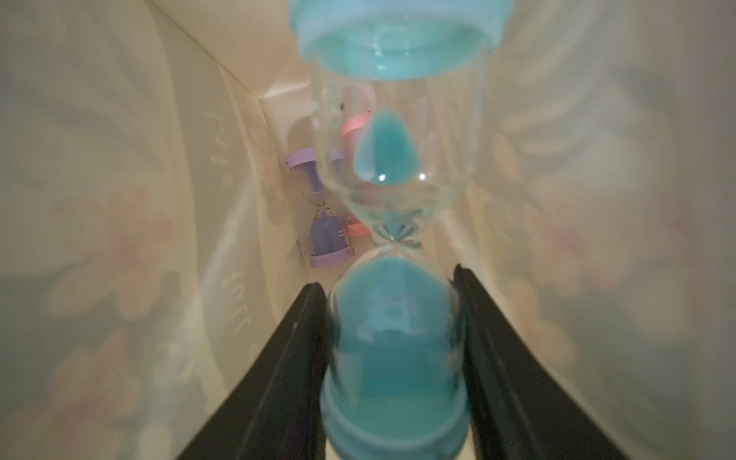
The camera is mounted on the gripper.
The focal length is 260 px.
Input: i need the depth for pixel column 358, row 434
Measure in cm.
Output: 6.7 cm
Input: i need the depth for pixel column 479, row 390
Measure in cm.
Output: 6.9 cm
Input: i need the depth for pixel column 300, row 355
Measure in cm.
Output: 6.8 cm
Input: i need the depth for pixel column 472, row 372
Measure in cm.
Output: 7.2 cm
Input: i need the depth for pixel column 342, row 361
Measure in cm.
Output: 7.4 cm
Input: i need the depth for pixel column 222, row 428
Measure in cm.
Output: 5.0 cm
